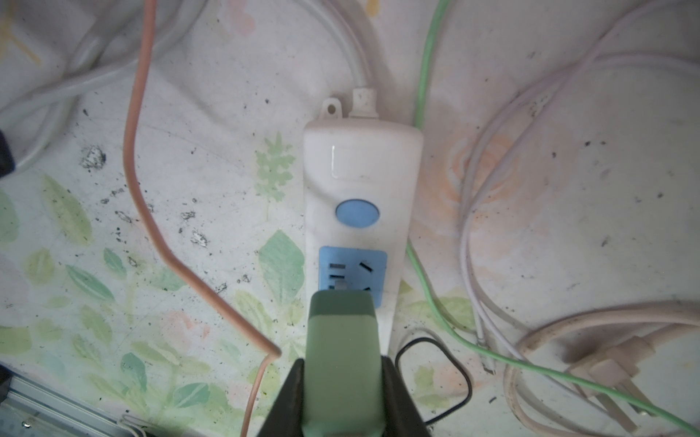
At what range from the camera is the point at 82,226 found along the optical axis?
0.525ft

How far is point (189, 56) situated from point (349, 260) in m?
0.12

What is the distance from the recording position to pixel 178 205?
0.15 meters

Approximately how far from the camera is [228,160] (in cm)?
13.6

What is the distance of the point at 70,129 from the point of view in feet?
0.44

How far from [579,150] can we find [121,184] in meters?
0.25

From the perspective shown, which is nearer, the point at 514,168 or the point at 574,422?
the point at 514,168

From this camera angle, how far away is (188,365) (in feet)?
0.69

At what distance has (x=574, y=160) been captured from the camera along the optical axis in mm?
124

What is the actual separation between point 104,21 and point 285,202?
0.366ft

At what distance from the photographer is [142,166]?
14.1cm

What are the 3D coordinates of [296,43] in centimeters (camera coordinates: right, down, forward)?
(-2.1, -8.1, 11.3)

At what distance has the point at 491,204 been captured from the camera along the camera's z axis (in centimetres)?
13.6

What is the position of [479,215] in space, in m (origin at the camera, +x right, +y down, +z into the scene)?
(0.078, -0.009, 0.139)

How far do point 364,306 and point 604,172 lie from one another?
141mm

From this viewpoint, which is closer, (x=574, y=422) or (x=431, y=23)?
(x=431, y=23)

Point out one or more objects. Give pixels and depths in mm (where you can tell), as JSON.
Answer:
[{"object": "green plastic plug", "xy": [343, 341], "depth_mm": 85}, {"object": "thin green wire", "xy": [427, 57]}, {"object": "round blue button", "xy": [357, 214], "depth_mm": 113}, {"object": "thin orange wire", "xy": [130, 113]}, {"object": "white plastic power strip", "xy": [360, 170], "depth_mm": 105}, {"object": "flat plug", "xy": [606, 363], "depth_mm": 148}]

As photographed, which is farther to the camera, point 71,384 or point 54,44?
point 71,384
